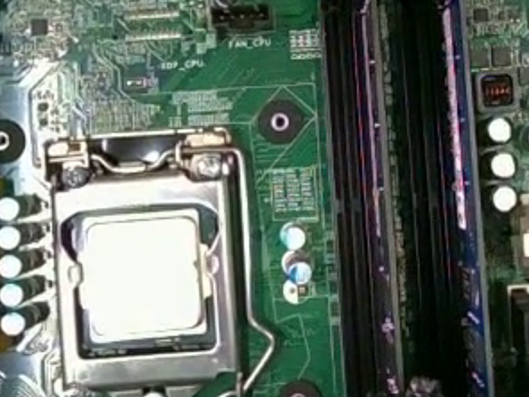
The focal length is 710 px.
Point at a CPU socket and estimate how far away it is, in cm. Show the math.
Position in the image: (149, 207)
Endpoints: (57, 276), (250, 262)
Apparent size = sqrt((250 - 57)^2 + (276 - 262)^2) = 194 px
True size ≈ 5.0 cm
Distance from the camera = focal length * true size / apparent size = 710 * 5.0 / 194 = 18.3 cm
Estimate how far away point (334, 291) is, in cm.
19.2
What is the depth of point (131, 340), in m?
0.185
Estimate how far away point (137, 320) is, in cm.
18.5
